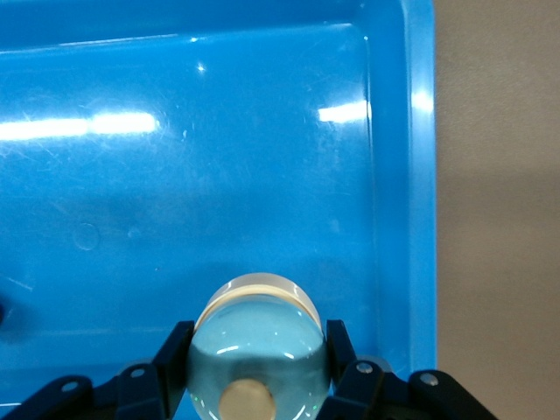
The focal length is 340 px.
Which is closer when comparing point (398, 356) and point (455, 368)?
point (398, 356)

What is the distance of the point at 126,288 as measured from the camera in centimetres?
20.6

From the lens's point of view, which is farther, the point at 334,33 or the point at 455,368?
the point at 455,368

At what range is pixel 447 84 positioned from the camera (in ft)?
0.613

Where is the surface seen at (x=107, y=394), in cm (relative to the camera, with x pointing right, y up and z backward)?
(-5.6, -5.9, -10.8)

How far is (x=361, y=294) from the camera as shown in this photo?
203 mm

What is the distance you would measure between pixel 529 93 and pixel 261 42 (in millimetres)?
152

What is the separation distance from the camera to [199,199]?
19.7 centimetres

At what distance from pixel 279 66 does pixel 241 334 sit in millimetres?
139

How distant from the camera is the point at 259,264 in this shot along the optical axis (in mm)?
202

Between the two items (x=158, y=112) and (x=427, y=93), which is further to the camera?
(x=158, y=112)

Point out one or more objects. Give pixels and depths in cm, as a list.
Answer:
- pale blue bell (259, 346): 12.1 cm

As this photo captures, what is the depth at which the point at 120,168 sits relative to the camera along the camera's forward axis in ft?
0.640

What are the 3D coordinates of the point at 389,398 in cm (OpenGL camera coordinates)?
(3.3, -5.8, -10.4)

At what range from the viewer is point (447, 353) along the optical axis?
21.1 centimetres

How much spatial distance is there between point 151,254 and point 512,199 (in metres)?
0.215

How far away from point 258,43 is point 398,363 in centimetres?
19.4

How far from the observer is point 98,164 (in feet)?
0.639
